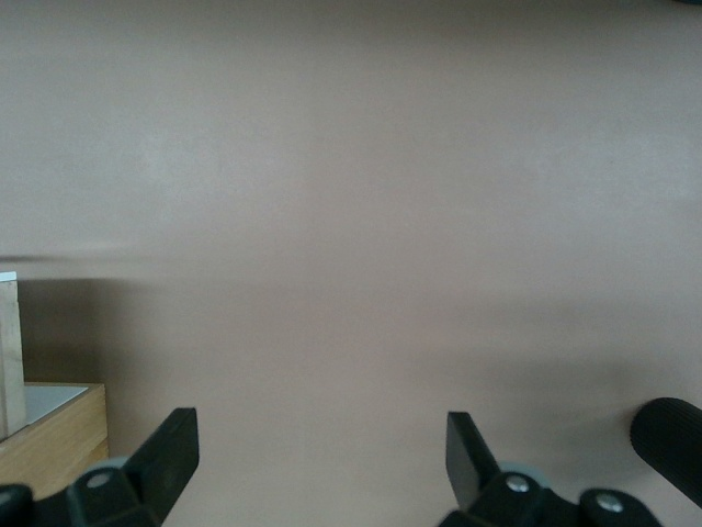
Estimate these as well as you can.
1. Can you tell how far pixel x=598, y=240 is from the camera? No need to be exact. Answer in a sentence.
I'd estimate 525 mm.
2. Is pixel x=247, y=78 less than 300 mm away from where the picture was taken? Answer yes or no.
no
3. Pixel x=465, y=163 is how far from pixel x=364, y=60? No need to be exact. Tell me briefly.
roughly 173 mm
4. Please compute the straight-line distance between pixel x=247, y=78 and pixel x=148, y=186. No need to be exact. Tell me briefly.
Roughly 181 mm.
